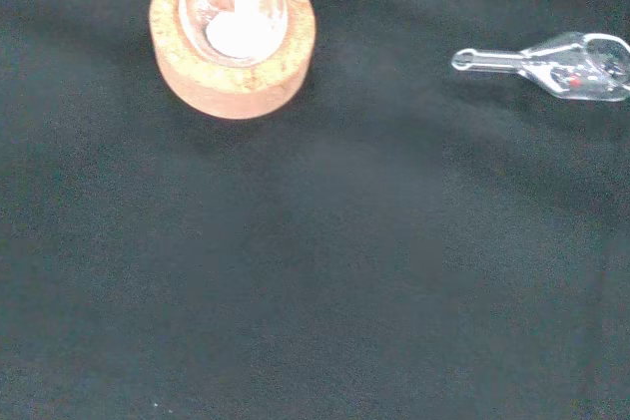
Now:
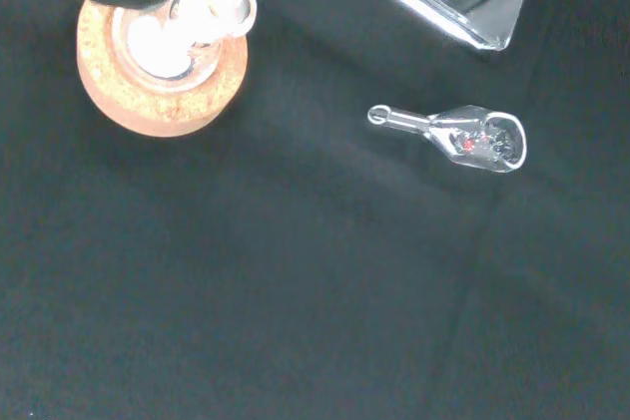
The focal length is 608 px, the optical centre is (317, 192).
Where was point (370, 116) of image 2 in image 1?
[455, 63]
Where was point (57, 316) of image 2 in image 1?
[169, 303]
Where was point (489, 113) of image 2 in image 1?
[588, 35]
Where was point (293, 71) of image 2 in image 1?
[365, 36]
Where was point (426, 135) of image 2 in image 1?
[522, 72]
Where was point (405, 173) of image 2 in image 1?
[507, 118]
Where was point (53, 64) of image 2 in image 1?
[135, 67]
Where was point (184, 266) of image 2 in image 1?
[287, 242]
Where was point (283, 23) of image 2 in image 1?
out of view
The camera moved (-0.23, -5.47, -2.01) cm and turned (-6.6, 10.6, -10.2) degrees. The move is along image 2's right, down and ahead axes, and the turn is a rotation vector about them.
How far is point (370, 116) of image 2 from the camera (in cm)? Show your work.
Match in image 1: (455, 63)
Lens distortion: small
With the camera's turn undone = (455, 63) rotated by (6.6, -10.6, 10.2) degrees = (370, 10)
Disparity in y = 10 − 116 = -106 px
Pixels from centre = 10 − 192 = -182 px
Depth = (focal length × move down − pixels from centre × move ahead) ÷ disparity = (608 × (-5.47) − (-182) × (-2.01)) ÷ (-106) = (-3325.76 − 365.82) ÷ (-106) = -3691.58 ÷ (-106) = 34.8 cm
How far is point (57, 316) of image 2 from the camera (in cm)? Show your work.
Match in image 1: (169, 303)
Lens distortion: small
With the camera's turn undone = (169, 303) rotated by (6.6, -10.6, 10.2) degrees = (33, 197)
Disparity in y = 197 − 316 = -119 px
Pixels from centre = 197 − 192 = 5 px
Depth = (focal length × move down − pixels from centre × move ahead) ÷ disparity = (608 × (-5.47) − 5 × (-2.01)) ÷ (-119) = (-3325.76 − (-10.05)) ÷ (-119) = -3315.71 ÷ (-119) = 27.9 cm
